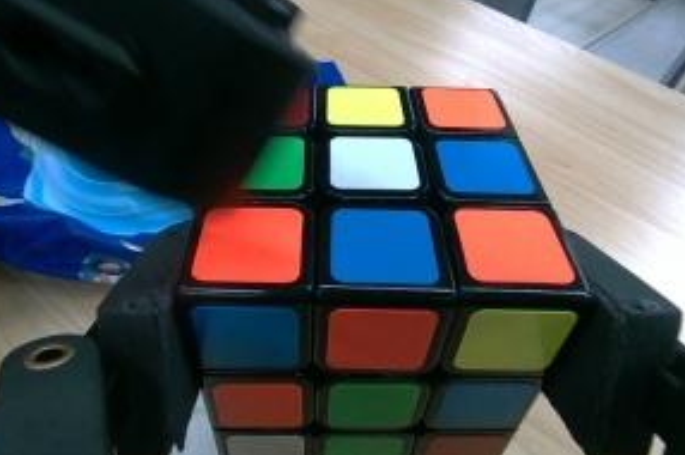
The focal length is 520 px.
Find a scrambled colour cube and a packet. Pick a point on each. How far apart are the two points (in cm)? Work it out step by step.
Scrambled colour cube: pixel (377, 233), depth ≈ 6.9 cm
Packet: pixel (17, 197), depth ≈ 21.2 cm
Offset across the image ≈ 13.1 cm
Depth offset = 21.2 - 6.9 = 14.3 cm
Total distance = sqrt(offset across the image^2 + depth offset^2) = sqrt(13.1^2 + 14.3^2) = 19.4 cm
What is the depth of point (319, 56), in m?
0.38
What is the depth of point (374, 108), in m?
0.09
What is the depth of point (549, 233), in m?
0.07
